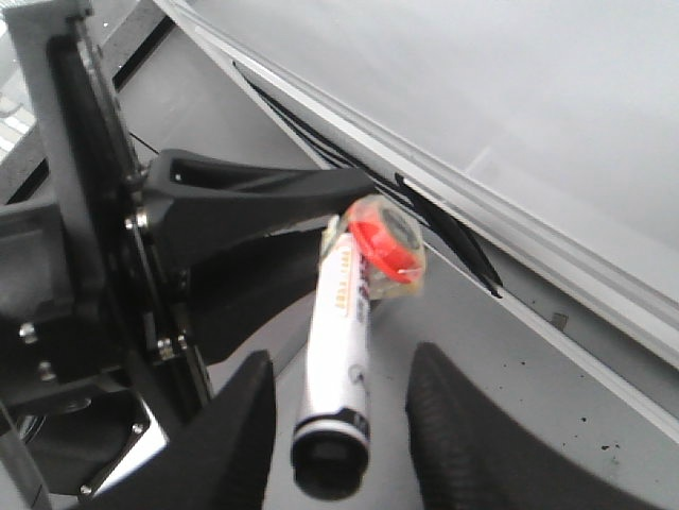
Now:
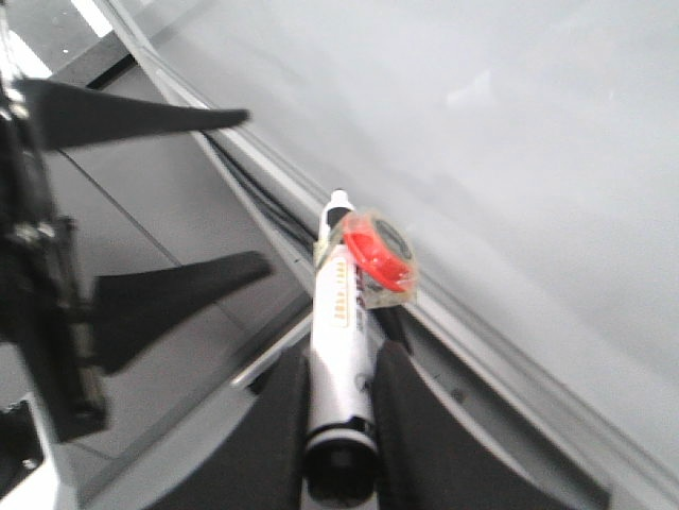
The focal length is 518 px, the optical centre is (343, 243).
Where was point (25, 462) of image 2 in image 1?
[134, 427]
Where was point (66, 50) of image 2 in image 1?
[106, 23]
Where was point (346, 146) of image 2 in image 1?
[385, 60]
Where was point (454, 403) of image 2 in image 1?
[554, 330]
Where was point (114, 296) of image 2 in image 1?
moved
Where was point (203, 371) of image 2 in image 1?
[295, 321]
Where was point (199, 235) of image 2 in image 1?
hidden
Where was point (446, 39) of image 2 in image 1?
out of view
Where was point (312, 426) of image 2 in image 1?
moved
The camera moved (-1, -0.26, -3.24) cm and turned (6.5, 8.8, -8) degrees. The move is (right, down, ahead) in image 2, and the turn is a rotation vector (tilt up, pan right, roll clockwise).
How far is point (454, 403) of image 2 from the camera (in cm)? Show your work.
Match in image 1: (554, 330)
Lens distortion: small
Without the rotation = (554, 330) rotated by (-6.5, -8.8, 8) degrees = (453, 409)
Shift in y = 409 - 403 = 6 px, too small to triangulate
Estimated depth ≈ 64.4 cm
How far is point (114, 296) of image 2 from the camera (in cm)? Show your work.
Match in image 1: it moved, so can't triangulate
Estimated depth ≈ 20.1 cm
